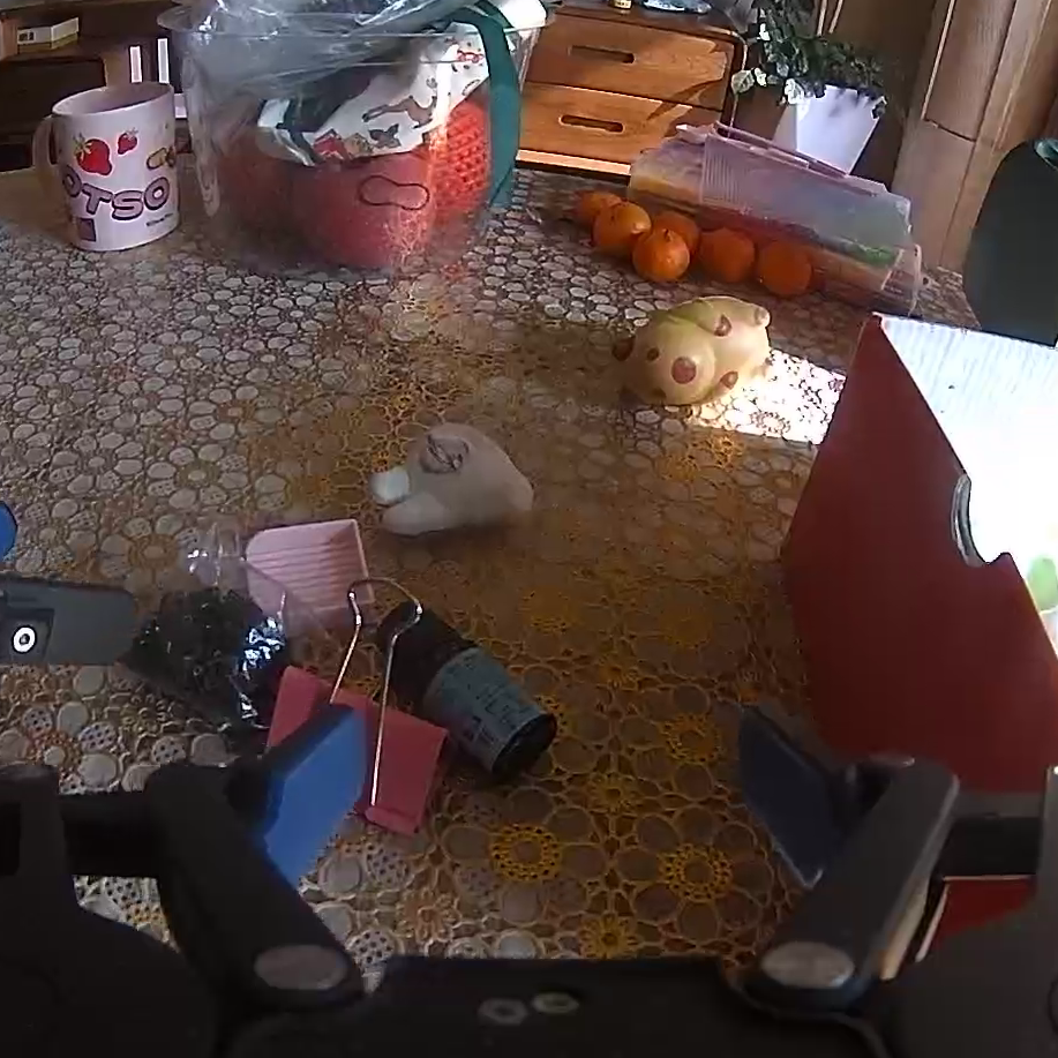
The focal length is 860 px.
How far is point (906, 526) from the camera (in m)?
0.227
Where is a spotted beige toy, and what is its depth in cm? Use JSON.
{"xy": [698, 350], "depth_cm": 37.2}
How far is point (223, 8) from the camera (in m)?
0.384
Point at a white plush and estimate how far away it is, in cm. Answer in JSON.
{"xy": [456, 482], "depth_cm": 30.6}
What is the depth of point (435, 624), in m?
0.257
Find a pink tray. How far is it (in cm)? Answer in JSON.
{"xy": [306, 563], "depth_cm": 29.2}
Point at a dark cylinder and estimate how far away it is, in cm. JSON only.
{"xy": [479, 696], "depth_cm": 23.6}
